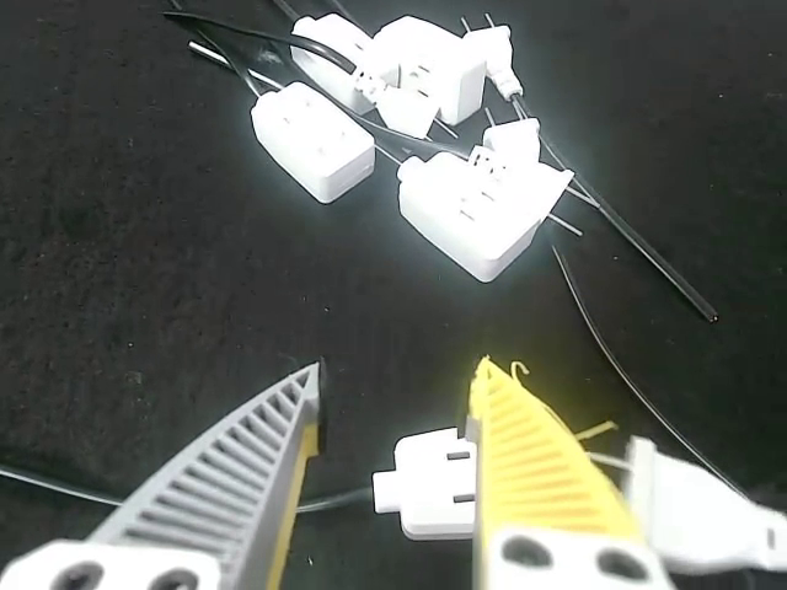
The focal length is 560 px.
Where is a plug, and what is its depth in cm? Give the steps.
Location: (312, 140)
Endpoints: (264, 94), (359, 182)
Apparent span = √((359 − 264)² + (182 − 94)²) = 129 px
True span ≈ 5.5 cm
Distance = focal length × true span / apparent span = 560 × 5.5 / 129 = 23.9 cm
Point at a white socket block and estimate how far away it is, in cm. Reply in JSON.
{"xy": [335, 31], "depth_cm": 25.0}
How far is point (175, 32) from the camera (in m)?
0.272
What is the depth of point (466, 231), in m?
0.199
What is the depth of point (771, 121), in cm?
25.5
